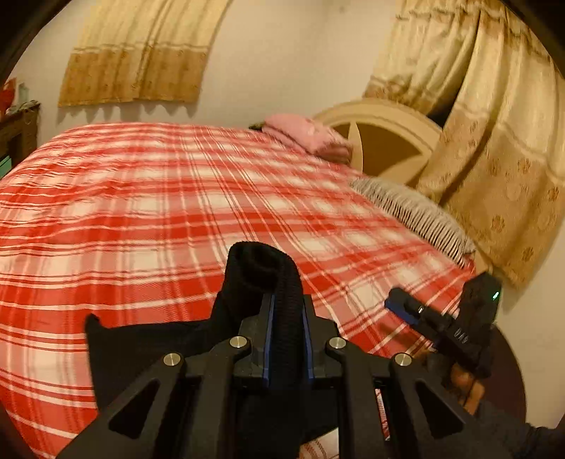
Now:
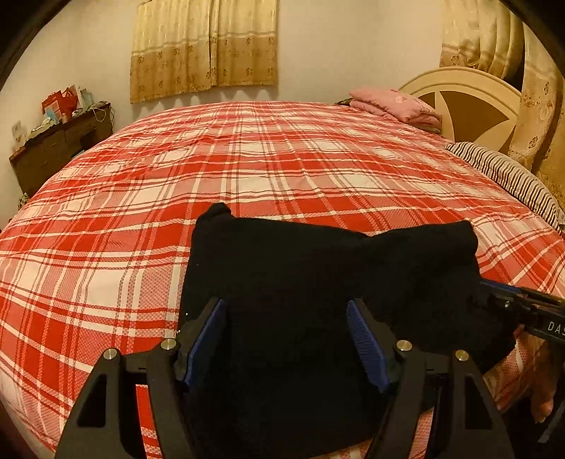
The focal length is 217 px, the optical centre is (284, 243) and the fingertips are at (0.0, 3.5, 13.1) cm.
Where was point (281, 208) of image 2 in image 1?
[166, 291]
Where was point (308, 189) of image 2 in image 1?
[190, 265]
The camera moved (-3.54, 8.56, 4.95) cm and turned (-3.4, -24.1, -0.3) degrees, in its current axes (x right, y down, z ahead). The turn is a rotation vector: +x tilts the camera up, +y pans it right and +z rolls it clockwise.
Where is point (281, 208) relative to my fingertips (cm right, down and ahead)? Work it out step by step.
Match in image 1: (166, 291)
Lens distortion: too large to triangulate
Depth by eye ≈ 24.1 cm
Right of the camera = (x - centre x) · depth / focal length = (281 - 284) · 24.1 / 217 = -0.3 cm
Down from the camera = (y - centre y) · depth / focal length = (208 - 243) · 24.1 / 217 = -3.9 cm
From the fingertips = (right, down, depth) - fingertips = (-0.3, -3.9, 24.1) - (0.0, 3.5, 13.1) = (-0.3, -7.4, 11.0) cm
If I closed now, would that point be between the fingertips? no
